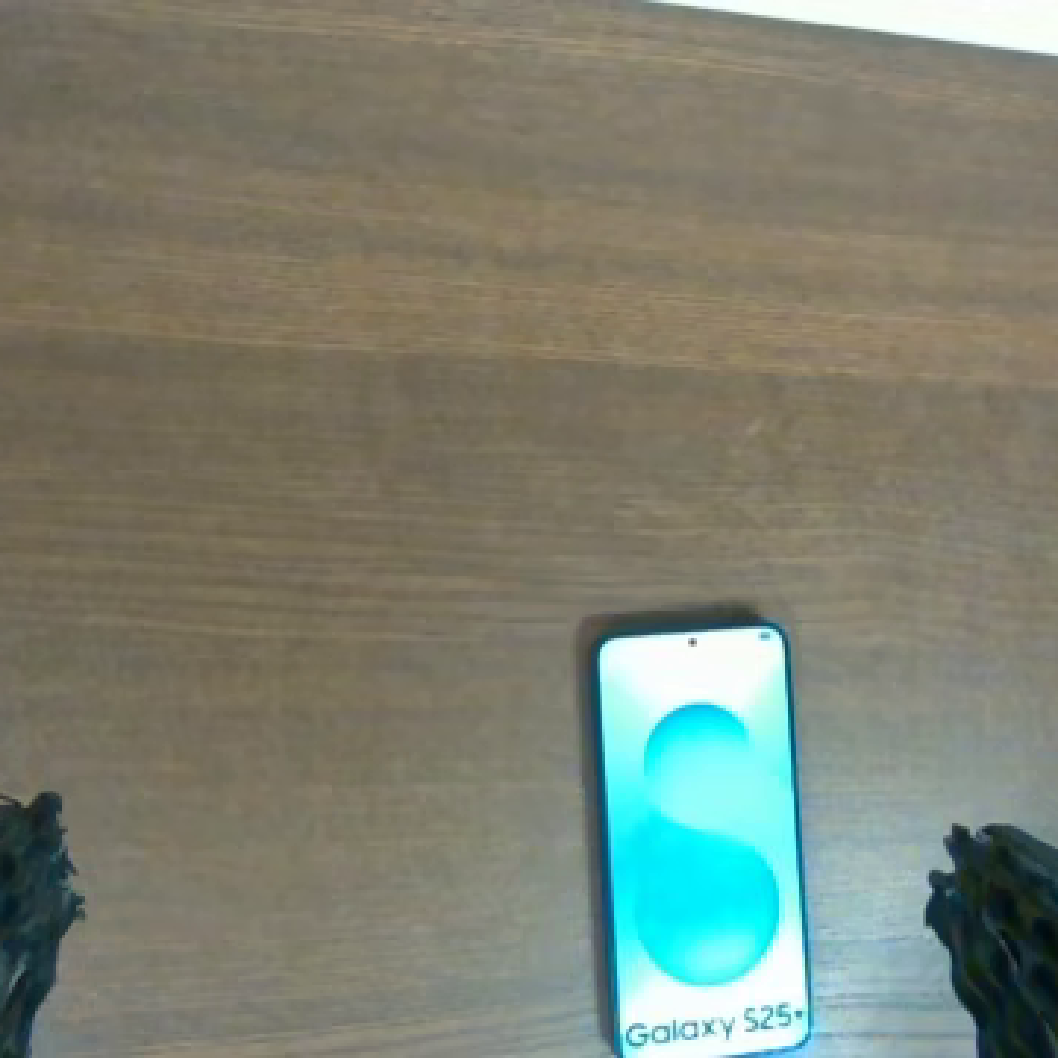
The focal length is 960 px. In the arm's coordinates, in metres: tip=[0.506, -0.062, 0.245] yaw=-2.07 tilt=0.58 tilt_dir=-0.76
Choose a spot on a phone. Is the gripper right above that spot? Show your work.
Phone: at (692, 700)
Spot straight below the gripper: (395, 696)
Offset right in the picture ~ 0.108 m
Offset up in the picture ~ -0.002 m
Picture right, in the arm's axes = (cos(yaw), sin(yaw)) = (cos(-2.07), sin(-2.07)) = (-0.479, -0.878)
Picture up, in the arm's axes = (-sin(yaw), cos(yaw)) = (0.878, -0.479)
Move = offset right * picture right + offset up * picture up = 0.108 * (-0.479, -0.878) + (-0.002) * (0.878, -0.479) = (-0.053, -0.094) m
Target = tip + move = (0.506, -0.062) + (-0.053, -0.094) = (0.453, -0.156) m
Length of the move = sqrt((-0.053)**2 + (-0.094)**2) = 0.108 m
Lined up (within 0.02 m)? 0.108 >= 0.02, so no
